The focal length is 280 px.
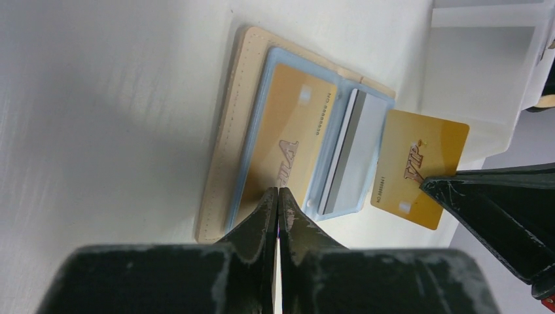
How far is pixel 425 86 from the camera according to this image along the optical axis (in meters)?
0.273

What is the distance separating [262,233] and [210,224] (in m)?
0.057

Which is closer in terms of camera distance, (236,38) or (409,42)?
(236,38)

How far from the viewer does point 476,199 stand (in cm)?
18.3

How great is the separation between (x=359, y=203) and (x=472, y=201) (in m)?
0.077

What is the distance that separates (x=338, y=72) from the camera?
0.170 metres

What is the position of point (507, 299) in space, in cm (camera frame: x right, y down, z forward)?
(51.6, 32.4, 64.0)

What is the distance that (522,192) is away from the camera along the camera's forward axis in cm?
16.5

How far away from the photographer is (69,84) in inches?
3.36

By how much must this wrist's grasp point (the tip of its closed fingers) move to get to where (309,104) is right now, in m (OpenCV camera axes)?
(0.016, -0.047, 0.002)

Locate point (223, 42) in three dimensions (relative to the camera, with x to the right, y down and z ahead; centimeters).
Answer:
(-2.4, -4.7, 11.6)

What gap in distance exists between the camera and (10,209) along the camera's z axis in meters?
0.084

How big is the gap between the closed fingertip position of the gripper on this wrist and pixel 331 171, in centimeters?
5.0

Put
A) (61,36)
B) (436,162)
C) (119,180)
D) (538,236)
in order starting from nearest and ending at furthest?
1. (61,36)
2. (119,180)
3. (538,236)
4. (436,162)

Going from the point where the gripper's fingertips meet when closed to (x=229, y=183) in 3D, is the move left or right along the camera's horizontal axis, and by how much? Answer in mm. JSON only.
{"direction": "left", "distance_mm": 23}

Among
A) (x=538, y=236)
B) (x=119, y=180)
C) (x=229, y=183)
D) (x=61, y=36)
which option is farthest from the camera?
(x=538, y=236)

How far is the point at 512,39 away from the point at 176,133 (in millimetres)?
241

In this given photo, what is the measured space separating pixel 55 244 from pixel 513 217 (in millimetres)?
231

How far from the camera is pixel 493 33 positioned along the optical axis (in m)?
0.210

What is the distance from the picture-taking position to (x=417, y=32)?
0.231 meters

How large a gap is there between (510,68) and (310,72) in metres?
0.175

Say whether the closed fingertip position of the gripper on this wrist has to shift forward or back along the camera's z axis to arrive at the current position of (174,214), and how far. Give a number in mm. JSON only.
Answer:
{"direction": "back", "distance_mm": 25}

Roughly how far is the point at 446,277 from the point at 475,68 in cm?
26.2

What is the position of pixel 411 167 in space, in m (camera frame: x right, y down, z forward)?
(0.097, 0.007, 0.210)

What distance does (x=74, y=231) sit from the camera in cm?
9.8

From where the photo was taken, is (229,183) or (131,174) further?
(229,183)
